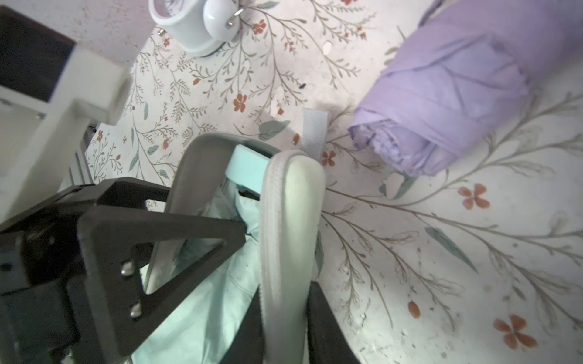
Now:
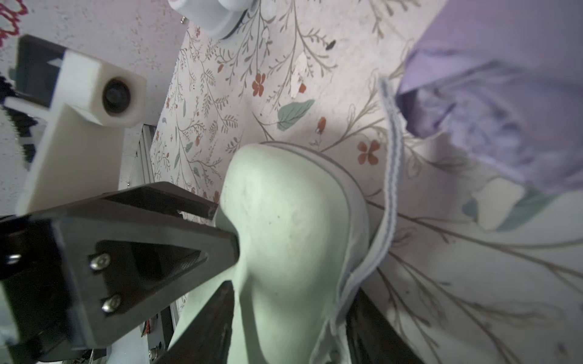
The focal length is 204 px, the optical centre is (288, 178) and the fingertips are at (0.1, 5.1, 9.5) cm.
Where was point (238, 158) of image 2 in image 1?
[240, 156]
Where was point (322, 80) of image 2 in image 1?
[296, 108]
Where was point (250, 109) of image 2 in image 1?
[231, 121]
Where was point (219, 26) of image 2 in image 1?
[200, 47]
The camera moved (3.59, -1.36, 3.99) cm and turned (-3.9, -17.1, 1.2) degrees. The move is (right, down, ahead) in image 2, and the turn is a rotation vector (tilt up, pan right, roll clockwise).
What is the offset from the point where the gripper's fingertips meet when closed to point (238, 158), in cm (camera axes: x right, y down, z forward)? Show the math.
Match in image 1: (240, 156)
Lens distortion: small
Corrected for the turn = (240, 156) rotated by (3.9, 17.1, -1.2) degrees = (301, 143)
Shift in x = 301 - 238 = 63 px
Pixels from centre = 301 - 288 = 13 px
Depth = (focal length × move right - pixels from centre × move ahead) / shift = (204 × 3.59 - 13 × 3.99) / 63 = (732.36 - 51.87) / 63 = 680.49 / 63 = 10.8 cm
Right of the camera = (x - centre x) × depth / focal length = (238 - 288) × 10.8 / 204 = -2.6 cm
Down from the camera = (y - centre y) × depth / focal length = (158 - 178) × 10.8 / 204 = -1.1 cm
Offset = (right, down, depth) - fingertips = (-2.6, -1.1, 10.8) - (0.1, 5.1, 9.5) = (-2.7, -6.2, 1.3) cm
If I closed now, would that point be between the fingertips? no
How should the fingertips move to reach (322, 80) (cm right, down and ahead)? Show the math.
Match in image 1: (296, 108)
Lens distortion: small
Corrected for the turn = (296, 108) rotated by (3.9, 17.1, -1.2) degrees = (359, 86)
Shift in x = 359 - 322 = 37 px
Pixels from centre = 359 - 288 = 71 px
Depth = (focal length × move right - pixels from centre × move ahead) / shift = (204 × 3.59 - 71 × 3.99) / 37 = (732.36 - 283.29) / 37 = 449.07 / 37 = 12.1 cm
Right of the camera ≈ 2.0 cm
Down from the camera ≈ -5.4 cm
Offset = (right, down, depth) - fingertips = (2.0, -5.4, 12.1) - (0.1, 5.1, 9.5) = (1.9, -10.5, 2.6) cm
If I closed now, would that point be between the fingertips? no
